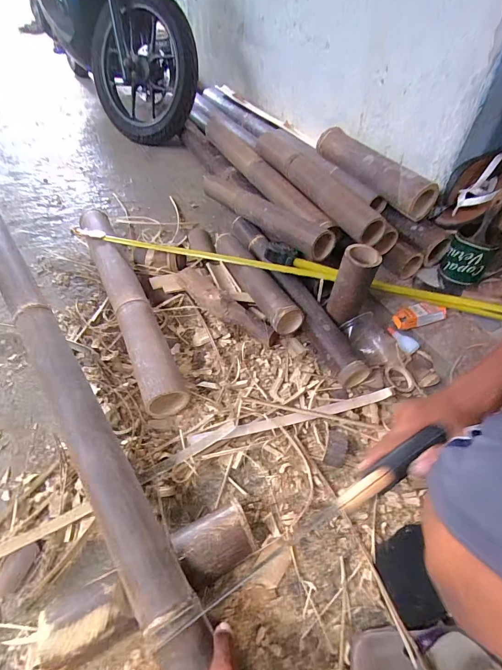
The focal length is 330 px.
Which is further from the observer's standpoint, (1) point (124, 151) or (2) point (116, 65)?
(1) point (124, 151)

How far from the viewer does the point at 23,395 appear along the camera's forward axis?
2.098ft

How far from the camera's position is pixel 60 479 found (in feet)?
1.73

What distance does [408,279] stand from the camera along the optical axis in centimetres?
83.7

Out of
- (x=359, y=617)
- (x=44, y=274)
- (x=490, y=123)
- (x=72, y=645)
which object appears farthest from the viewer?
(x=44, y=274)

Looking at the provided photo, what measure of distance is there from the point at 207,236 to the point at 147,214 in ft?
0.69

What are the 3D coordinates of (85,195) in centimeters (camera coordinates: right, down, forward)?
(-54.1, -45.2, 111.2)

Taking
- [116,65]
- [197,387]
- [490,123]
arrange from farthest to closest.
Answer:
1. [116,65]
2. [490,123]
3. [197,387]

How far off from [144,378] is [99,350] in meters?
0.19

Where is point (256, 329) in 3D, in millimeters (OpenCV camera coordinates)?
(13, -9, 719)

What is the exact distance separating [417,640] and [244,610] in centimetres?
22.3

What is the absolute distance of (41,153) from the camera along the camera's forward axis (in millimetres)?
1234

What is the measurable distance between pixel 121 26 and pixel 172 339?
107.5 cm

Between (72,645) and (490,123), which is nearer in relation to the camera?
(72,645)

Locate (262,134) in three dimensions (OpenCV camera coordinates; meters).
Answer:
(0.040, -0.649, 1.108)

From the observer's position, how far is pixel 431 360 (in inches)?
27.17

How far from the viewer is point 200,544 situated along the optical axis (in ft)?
1.42

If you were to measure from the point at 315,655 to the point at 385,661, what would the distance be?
0.09 m

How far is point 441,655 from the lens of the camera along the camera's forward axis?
1.262ft

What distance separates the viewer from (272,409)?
0.62 meters

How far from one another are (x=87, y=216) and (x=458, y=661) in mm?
1119

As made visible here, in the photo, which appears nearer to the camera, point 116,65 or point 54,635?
point 54,635

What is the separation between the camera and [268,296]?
0.72m
